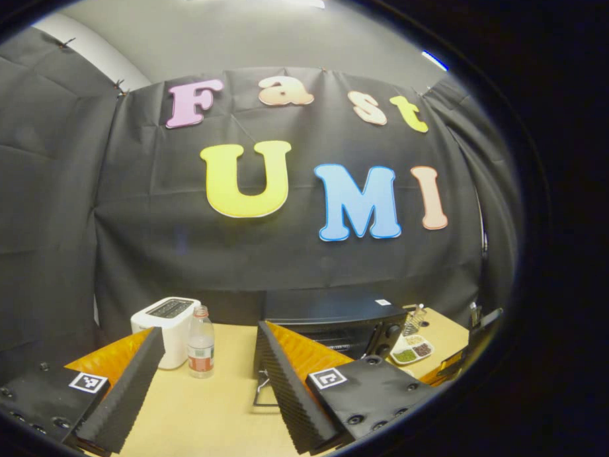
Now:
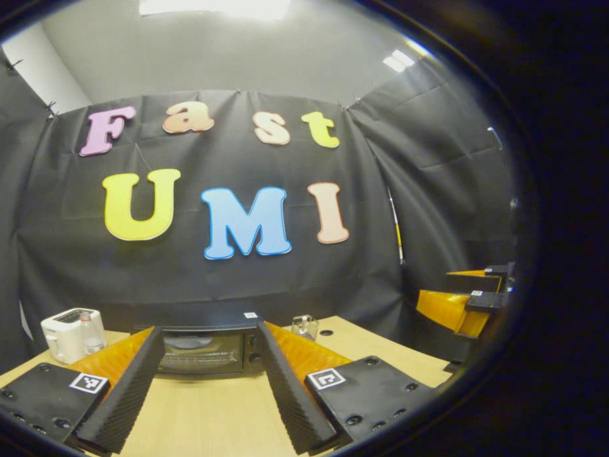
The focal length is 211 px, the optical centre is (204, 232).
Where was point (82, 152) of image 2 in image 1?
[169, 124]
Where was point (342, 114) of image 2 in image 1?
[421, 101]
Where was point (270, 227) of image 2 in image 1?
[382, 208]
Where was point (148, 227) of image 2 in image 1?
[260, 202]
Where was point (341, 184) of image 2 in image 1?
[437, 169]
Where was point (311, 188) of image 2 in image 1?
[413, 170]
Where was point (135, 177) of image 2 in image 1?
[239, 148]
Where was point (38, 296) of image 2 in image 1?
[117, 283]
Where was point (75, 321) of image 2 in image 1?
[176, 315]
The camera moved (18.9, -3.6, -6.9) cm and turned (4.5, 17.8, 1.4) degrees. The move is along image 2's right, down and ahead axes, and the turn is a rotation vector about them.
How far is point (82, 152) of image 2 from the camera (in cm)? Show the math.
Same point in image 1: (169, 124)
Lens distortion: too large to triangulate
Depth by eye ~ 91.9 cm
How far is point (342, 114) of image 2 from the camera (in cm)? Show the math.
Same point in image 1: (421, 101)
Lens distortion: too large to triangulate
Depth by eye ~ 90.9 cm
